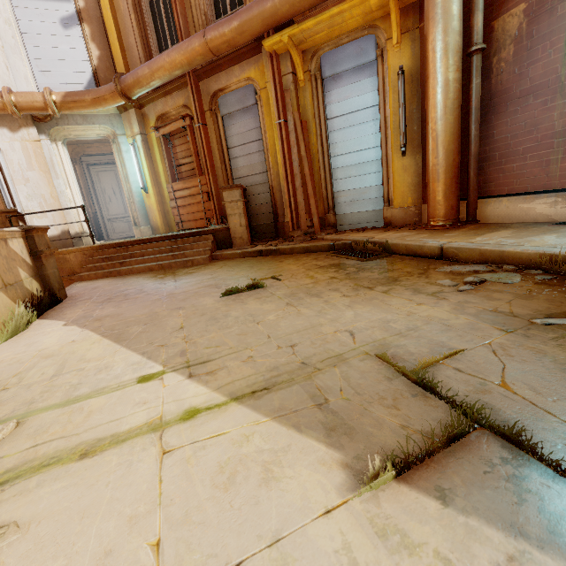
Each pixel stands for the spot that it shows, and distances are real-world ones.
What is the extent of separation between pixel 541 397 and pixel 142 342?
2.56 m

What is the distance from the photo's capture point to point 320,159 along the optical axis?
22.6 ft

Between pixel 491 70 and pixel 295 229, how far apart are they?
4.47m

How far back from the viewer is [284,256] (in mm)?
5766

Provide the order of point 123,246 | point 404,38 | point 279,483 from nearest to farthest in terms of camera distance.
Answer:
point 279,483
point 404,38
point 123,246

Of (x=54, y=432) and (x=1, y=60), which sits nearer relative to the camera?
(x=54, y=432)

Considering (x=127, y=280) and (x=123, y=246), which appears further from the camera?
(x=123, y=246)

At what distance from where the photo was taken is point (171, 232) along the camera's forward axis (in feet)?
32.0

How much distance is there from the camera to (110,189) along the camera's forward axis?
38.0ft

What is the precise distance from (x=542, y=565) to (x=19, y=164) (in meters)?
11.9

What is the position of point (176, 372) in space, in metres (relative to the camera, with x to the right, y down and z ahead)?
(-0.69, 0.58, 1.82)

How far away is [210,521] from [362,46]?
781 cm

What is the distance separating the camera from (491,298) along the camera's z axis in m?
2.26

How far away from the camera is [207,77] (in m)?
7.51

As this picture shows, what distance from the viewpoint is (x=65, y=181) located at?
29.2 ft

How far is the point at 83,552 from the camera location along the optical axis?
857 millimetres

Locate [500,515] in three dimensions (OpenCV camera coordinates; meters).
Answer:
(0.61, 0.65, 0.80)

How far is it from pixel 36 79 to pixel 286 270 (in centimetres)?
989

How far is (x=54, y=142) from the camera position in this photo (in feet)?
28.3

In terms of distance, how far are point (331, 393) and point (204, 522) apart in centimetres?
74

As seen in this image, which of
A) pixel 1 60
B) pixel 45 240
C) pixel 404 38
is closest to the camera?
pixel 45 240

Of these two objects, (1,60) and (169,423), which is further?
(1,60)

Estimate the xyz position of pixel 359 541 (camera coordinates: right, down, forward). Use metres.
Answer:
(0.21, 0.72, 0.78)
